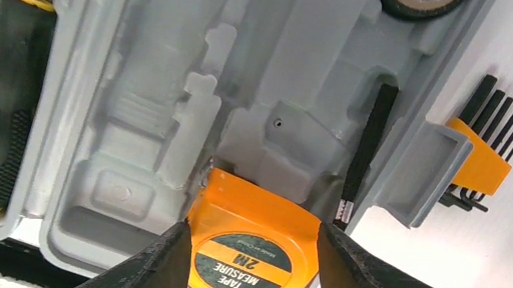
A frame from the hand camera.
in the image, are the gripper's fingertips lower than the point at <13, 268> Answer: No.
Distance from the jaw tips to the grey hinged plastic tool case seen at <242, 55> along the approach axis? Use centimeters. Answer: About 5.2 centimeters, forward only.
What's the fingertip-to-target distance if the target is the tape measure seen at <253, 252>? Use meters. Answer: The tape measure seen at <253, 252> is 0.014 meters away.
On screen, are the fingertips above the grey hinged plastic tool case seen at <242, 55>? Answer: No.
